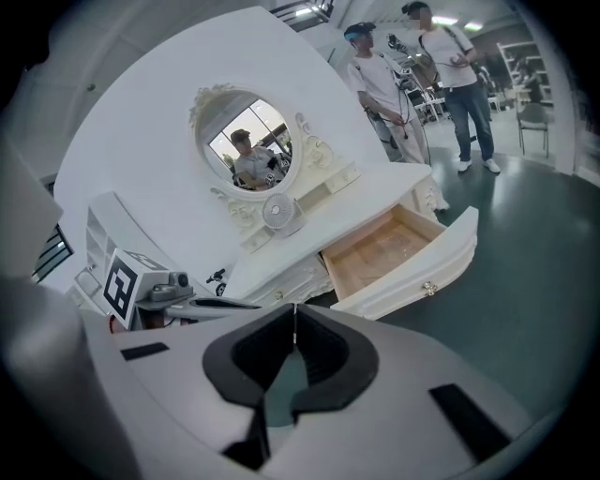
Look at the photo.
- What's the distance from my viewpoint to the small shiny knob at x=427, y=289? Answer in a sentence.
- Along the camera's viewing axis, the small shiny knob at x=427, y=289 is 23.0 centimetres out.
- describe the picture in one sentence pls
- A fisheye view past a gripper shows a white vanity with a round mirror, a small fan on top and an open drawer, with two people standing in the background at the upper right.
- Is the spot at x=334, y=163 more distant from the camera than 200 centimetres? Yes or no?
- no
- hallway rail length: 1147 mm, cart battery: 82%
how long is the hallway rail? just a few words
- 1147 mm
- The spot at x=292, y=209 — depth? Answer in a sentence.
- The distance between the camera and the spot at x=292, y=209 comes out to 54.2 centimetres.
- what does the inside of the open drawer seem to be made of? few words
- Light-coloured wood
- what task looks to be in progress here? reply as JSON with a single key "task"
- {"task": "opening or closing a dresser drawer"}
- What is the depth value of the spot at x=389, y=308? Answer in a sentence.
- The distance between the lens and the spot at x=389, y=308 is 27.9 centimetres.
